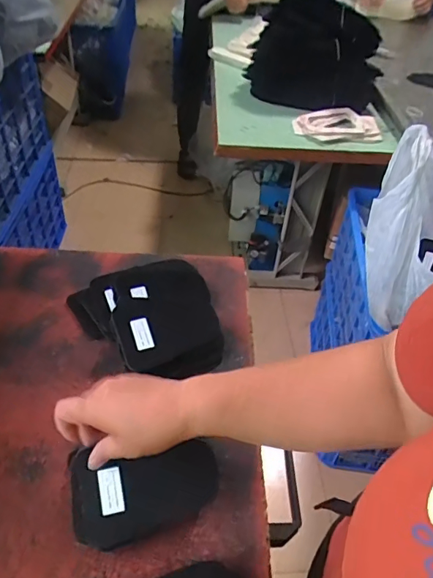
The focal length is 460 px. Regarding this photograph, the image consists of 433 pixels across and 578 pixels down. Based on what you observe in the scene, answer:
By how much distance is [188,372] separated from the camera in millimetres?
587

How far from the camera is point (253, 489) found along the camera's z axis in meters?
0.497

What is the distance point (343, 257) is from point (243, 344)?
0.863 meters

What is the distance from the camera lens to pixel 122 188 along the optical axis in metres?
2.275

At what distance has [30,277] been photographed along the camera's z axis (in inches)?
27.62

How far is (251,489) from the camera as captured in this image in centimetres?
49.6

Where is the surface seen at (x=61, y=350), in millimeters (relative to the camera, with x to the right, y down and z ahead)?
(-207, 82, 620)

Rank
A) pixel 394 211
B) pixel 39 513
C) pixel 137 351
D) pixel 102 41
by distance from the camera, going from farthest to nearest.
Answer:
pixel 102 41 > pixel 394 211 > pixel 137 351 > pixel 39 513

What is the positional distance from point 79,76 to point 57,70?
0.745ft

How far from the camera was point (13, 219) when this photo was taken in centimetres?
145.6

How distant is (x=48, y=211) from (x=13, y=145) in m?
0.355

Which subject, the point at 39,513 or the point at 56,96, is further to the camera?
the point at 56,96

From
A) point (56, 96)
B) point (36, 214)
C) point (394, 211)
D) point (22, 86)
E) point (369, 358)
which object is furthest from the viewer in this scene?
point (56, 96)

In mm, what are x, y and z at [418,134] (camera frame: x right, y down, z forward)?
(357, -274, 822)

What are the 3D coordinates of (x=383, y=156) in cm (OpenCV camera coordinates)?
(44.4, -35.1, 123.2)

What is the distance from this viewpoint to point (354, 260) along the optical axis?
121.8cm

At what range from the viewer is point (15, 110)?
4.704ft

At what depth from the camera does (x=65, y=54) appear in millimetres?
2082

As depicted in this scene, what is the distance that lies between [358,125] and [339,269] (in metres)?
0.404

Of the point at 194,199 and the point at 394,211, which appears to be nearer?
the point at 394,211

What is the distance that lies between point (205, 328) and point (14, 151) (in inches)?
44.75

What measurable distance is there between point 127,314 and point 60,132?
1998mm

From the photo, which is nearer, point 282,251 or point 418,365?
point 418,365
